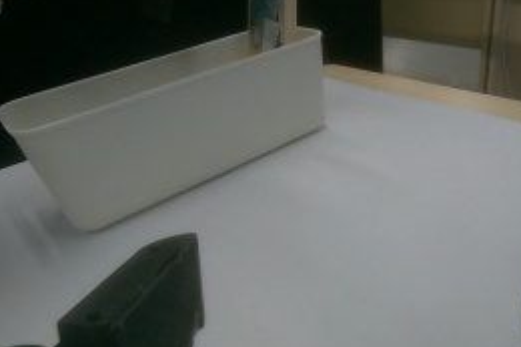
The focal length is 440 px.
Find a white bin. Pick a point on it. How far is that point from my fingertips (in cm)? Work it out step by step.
Where the fingertips would meet: at (360, 254), depth: about 11.2 cm
White bin: at (173, 117), depth: about 34.8 cm
Forward = object depth - fingertip depth = 34.8 - 11.2 = 23.6 cm
Right of the fingertips: about -13.1 cm
Down from the fingertips: about -9.5 cm
Straight-line distance = sqrt(forward^2 + right^2 + down^2) = sqrt(23.6^2 + (-13.1)^2 + (-9.5)^2) = 28.6 cm
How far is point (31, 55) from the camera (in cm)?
54.9
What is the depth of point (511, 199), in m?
0.324
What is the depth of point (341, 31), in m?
1.225
